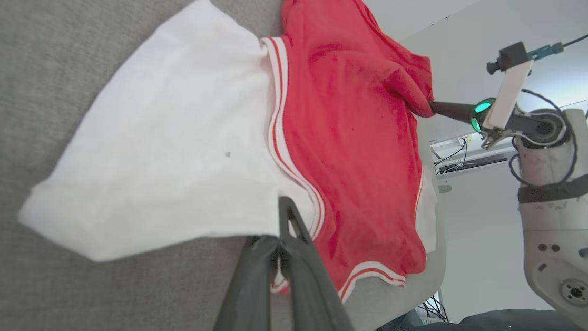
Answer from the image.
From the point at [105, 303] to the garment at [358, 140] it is 22 centimetres.
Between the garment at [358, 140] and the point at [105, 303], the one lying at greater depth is the garment at [358, 140].
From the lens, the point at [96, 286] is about 10 centimetres away.
